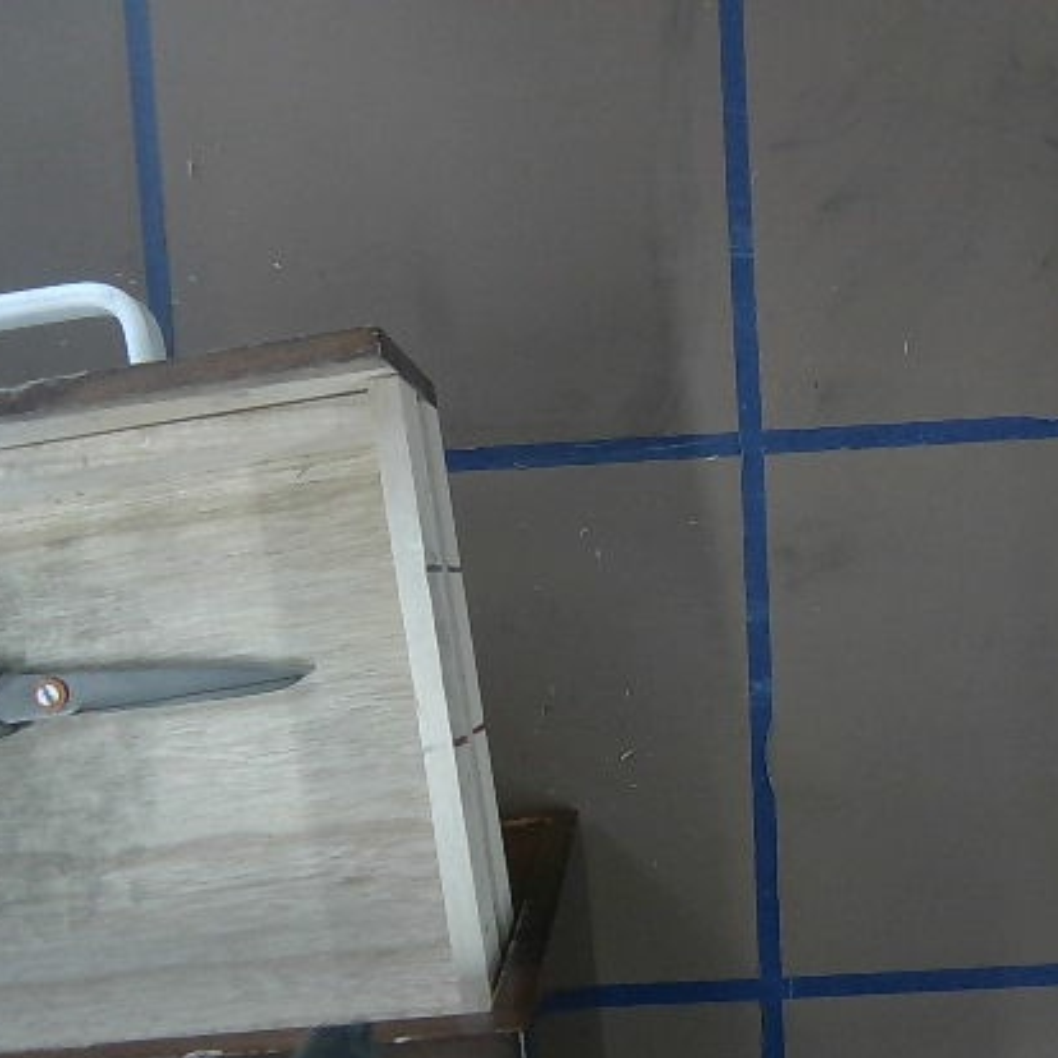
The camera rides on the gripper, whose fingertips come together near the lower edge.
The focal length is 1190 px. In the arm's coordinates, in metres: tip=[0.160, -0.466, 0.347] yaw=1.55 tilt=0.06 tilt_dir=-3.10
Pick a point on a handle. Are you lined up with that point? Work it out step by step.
Handle: pixel (83, 300)
Spot straight below the gripper: (681, 718)
Gap right in the image ≈ -0.177 m
Gap up in the image ≈ 0.147 m
Image right, in the arm's axes = (cos(yaw), sin(yaw)) = (cos(1.55), sin(1.55)) = (0.021, 1.000)
Image up, in the arm's axes = (-sin(yaw), cos(yaw)) = (-1.000, 0.021)
Move = gap right × image right + gap up × image up = -0.177 × (0.021, 1.000) + 0.147 × (-1.000, 0.021) = (-0.151, -0.174) m
Goal = tip + move = (0.160, -0.466) + (-0.151, -0.174) = (0.009, -0.640) m
Distance to move = √((-0.151)² + (-0.174)²) = 0.230 m
Lined up (within 0.02 m)? 0.230 ≥ 0.02, so no
